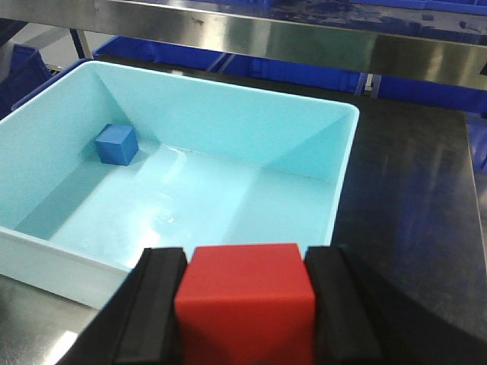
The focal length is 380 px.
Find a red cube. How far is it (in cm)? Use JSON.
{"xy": [244, 302], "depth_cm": 9.0}
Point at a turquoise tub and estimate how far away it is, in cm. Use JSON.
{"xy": [237, 163], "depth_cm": 45.9}
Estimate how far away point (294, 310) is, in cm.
9.1
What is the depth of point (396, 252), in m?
0.374
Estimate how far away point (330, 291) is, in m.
0.088
